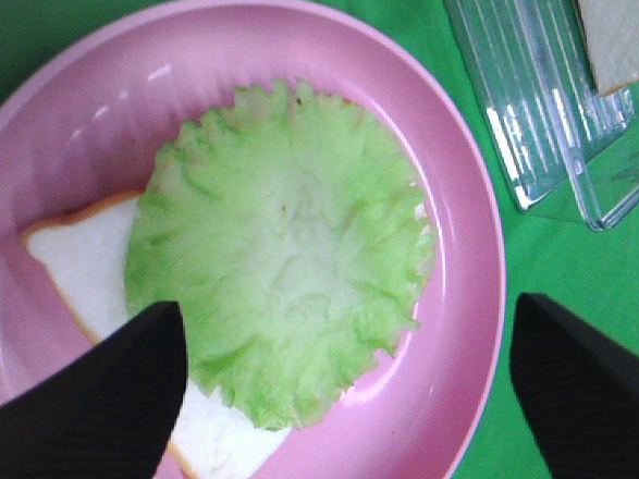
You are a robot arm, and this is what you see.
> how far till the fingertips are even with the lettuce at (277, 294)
In the gripper's forward direction, the gap from the tips to the lettuce at (277, 294) measures 5.8 centimeters.
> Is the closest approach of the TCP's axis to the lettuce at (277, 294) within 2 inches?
Yes.
